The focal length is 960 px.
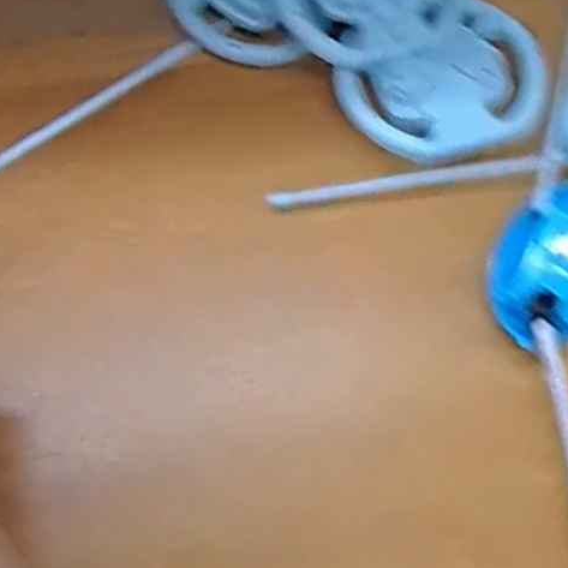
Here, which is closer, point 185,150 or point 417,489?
point 417,489

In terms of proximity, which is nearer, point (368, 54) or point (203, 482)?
point (203, 482)

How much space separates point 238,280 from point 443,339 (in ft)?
0.334

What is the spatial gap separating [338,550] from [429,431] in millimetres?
66

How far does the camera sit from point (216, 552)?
426 mm

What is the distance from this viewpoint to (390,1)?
461 mm

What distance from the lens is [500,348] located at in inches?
17.61

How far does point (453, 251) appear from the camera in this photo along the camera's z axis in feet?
1.527

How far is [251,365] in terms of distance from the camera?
1.486ft

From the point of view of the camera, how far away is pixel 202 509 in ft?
1.411

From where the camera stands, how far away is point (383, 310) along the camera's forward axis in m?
0.459

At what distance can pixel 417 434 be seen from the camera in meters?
0.439

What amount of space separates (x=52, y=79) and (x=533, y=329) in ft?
0.924

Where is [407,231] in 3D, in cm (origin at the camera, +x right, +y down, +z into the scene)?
(6.0, -2.6, 47.2)

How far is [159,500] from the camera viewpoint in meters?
0.430

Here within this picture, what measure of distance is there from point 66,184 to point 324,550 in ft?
0.710

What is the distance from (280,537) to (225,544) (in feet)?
0.079

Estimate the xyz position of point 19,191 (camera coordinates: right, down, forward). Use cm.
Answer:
(-13.3, -4.7, 47.8)

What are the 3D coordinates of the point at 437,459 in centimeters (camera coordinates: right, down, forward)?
(6.8, 7.7, 43.4)

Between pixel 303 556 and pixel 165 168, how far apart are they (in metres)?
0.199
